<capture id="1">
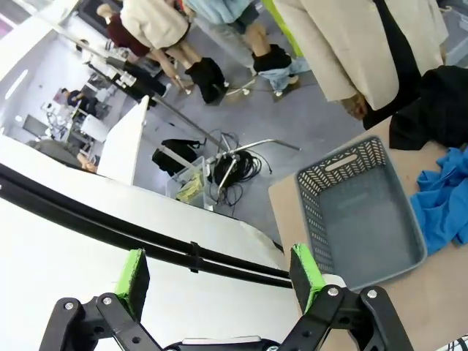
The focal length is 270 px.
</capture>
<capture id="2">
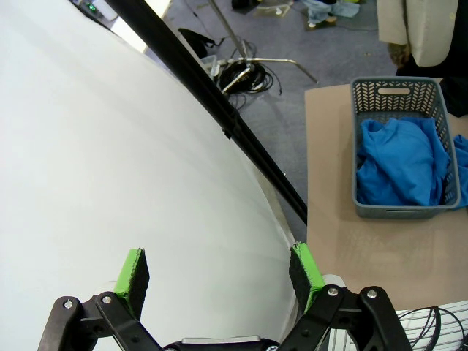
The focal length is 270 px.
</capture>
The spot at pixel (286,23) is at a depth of 2.15 metres.
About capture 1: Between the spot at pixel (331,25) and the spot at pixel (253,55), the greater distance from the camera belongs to the spot at pixel (253,55).
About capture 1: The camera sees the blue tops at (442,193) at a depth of 0.43 metres.
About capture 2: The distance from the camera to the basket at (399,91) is 0.55 metres.
